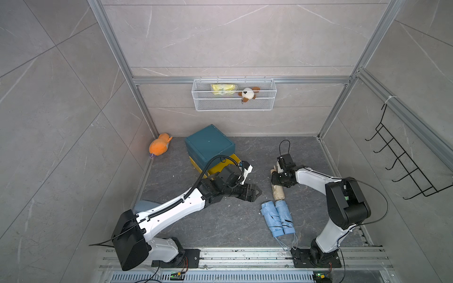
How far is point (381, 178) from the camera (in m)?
0.80
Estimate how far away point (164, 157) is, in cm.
111.8
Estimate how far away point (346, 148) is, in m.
1.03
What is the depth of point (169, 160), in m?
1.10
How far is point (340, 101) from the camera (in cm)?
102.7
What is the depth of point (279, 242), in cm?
78.6
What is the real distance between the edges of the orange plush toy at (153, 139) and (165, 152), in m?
0.11
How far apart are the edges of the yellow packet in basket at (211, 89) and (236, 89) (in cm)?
12.7
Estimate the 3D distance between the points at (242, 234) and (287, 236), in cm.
20.8
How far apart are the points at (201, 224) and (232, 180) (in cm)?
40.1
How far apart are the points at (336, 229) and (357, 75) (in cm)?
80.3
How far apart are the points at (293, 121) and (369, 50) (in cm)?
51.4
